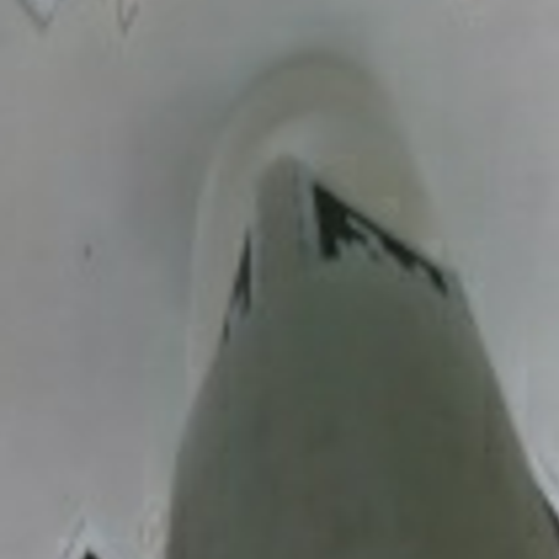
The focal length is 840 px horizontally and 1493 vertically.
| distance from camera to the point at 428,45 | 147 mm. |
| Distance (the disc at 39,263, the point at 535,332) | 91 mm. |
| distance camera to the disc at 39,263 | 151 mm. |
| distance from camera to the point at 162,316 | 154 mm. |
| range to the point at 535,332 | 158 mm. |
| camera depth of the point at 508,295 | 157 mm. |
